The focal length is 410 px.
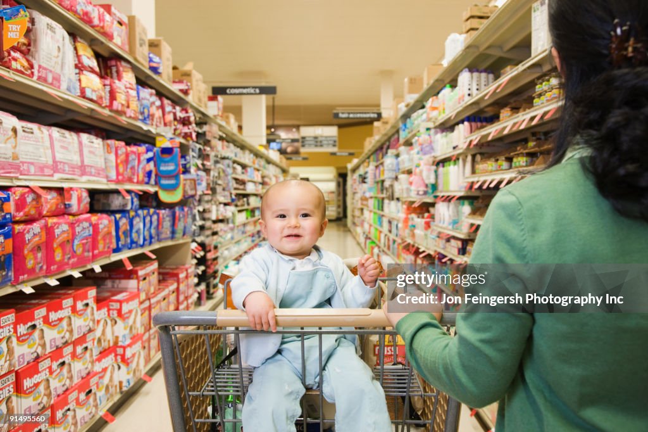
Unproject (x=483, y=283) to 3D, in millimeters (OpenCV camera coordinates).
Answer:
(265, 112, 676)

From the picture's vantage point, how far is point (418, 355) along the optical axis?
79 cm

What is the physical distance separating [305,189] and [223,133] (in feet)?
16.8

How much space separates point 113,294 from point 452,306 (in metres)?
2.41

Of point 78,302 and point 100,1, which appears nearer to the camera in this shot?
point 78,302

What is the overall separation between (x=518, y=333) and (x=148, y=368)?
309cm

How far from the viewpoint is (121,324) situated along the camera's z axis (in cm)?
268

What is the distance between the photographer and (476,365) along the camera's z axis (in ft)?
2.20

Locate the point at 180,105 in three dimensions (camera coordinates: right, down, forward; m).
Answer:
(-1.53, -1.18, 4.31)

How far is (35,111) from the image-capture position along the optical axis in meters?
2.50

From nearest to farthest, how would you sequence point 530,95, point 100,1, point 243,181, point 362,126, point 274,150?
point 530,95 → point 100,1 → point 243,181 → point 274,150 → point 362,126

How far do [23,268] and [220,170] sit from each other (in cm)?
389

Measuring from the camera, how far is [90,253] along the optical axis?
241cm

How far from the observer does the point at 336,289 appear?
60.0 inches

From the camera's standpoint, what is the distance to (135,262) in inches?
132

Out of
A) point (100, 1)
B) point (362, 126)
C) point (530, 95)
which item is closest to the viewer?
point (530, 95)

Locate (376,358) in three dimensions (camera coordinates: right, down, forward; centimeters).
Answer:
(18, 50, 142)

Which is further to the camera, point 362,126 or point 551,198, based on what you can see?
point 362,126

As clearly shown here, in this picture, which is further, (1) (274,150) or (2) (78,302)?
(1) (274,150)

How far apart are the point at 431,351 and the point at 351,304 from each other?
29.5 inches

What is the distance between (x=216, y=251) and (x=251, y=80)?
20.1 ft

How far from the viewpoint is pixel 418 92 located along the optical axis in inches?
208

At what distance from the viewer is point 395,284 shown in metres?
1.29
